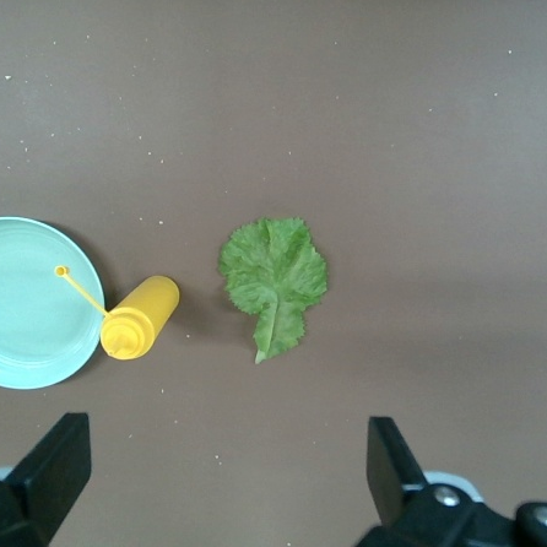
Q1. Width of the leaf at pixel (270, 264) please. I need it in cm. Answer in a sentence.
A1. The real width of the leaf at pixel (270, 264) is roughly 11.0 centimetres.

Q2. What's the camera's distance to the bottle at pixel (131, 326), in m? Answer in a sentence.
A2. From where the picture was taken, the bottle at pixel (131, 326) is about 0.400 metres away.

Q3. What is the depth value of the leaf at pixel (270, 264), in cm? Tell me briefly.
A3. The leaf at pixel (270, 264) sits 53.4 centimetres from the camera.

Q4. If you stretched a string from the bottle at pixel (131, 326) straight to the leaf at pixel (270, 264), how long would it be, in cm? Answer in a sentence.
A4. The straight-line distance between the bottle at pixel (131, 326) and the leaf at pixel (270, 264) is 18.5 centimetres.

